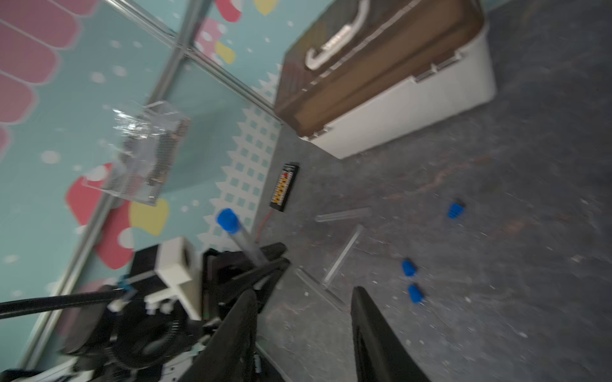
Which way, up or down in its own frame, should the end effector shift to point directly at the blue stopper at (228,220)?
down

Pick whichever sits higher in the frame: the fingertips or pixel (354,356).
the fingertips

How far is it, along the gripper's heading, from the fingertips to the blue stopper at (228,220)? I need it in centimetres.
10.0 centimetres

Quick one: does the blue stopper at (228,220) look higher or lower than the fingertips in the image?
higher

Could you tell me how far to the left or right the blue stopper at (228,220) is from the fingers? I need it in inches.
left by 2.7 inches

